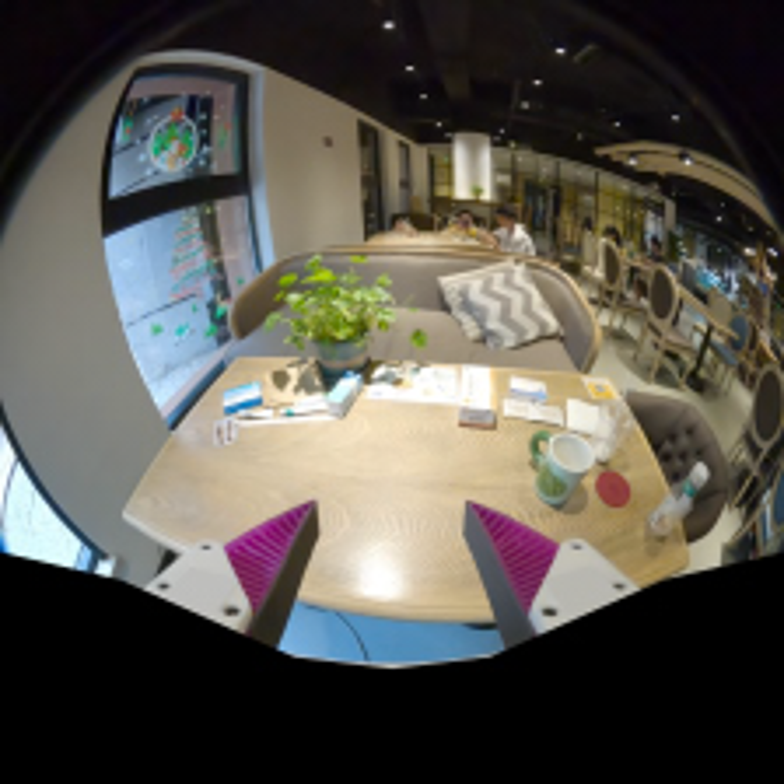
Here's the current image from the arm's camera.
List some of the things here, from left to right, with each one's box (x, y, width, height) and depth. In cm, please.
blue and white box: [224, 382, 38, 31], 68.8 cm
gray sofa: [228, 245, 374, 126], 155.5 cm
green potted plant: [262, 256, 134, 122], 65.0 cm
blue and white box: [326, 374, 38, 42], 65.1 cm
white paper: [364, 368, 94, 38], 75.3 cm
gray zigzag pillow: [458, 266, 106, 84], 130.3 cm
white paper: [458, 364, 32, 46], 63.7 cm
white paper: [504, 399, 60, 28], 64.8 cm
blue and white box: [511, 378, 35, 24], 68.8 cm
white and green mug: [528, 430, 67, 78], 46.8 cm
white paper: [567, 399, 31, 35], 62.0 cm
red round coaster: [595, 472, 35, 36], 45.8 cm

